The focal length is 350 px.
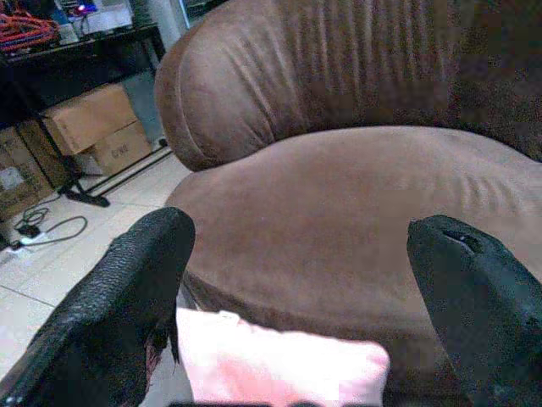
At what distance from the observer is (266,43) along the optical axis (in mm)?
755

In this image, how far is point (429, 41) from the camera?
646 millimetres

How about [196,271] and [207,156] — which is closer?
[196,271]

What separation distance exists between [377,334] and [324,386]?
8.5 centimetres

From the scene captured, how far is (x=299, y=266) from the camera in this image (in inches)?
16.88

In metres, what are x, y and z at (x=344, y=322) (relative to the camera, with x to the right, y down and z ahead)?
(0.081, 0.137, 0.395)

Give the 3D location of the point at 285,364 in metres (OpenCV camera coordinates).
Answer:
(0.012, 0.166, 0.355)

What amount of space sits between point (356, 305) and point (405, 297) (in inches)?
2.12

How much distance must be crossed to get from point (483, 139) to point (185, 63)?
58.3cm

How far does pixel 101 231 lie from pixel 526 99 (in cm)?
139.0

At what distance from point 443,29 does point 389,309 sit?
53.6cm

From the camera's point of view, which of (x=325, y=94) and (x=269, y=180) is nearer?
(x=269, y=180)

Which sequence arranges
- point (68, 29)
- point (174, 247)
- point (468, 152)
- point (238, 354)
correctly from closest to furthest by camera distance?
point (174, 247)
point (238, 354)
point (468, 152)
point (68, 29)

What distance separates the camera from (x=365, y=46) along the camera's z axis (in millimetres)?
708

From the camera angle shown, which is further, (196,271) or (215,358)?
(196,271)

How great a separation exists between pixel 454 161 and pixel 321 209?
22.8cm

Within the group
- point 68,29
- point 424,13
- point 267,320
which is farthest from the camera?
point 68,29

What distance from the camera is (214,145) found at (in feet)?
2.396

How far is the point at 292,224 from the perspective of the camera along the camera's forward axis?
476mm

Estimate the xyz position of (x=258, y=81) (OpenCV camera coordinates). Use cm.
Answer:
(-3.3, -26.6, 76.0)

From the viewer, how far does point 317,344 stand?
36.0cm

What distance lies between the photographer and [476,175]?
1.599ft

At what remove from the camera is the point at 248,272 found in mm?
454
